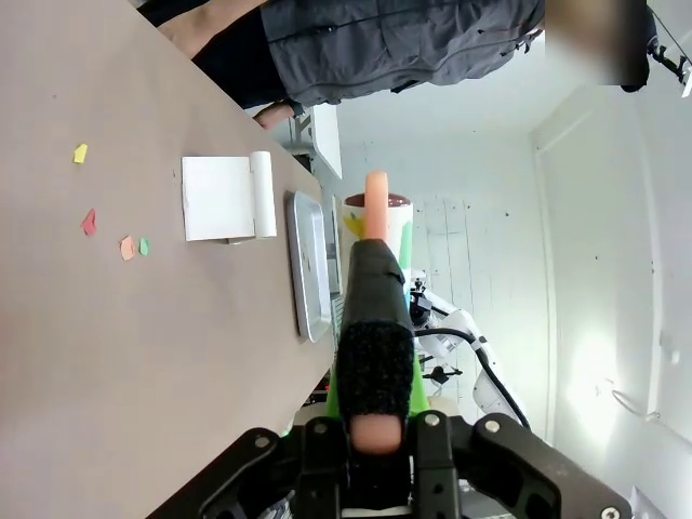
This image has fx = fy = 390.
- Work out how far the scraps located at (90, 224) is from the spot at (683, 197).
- 2.55 m
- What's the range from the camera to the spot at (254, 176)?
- 0.46 m
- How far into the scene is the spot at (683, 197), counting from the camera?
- 1.63 m
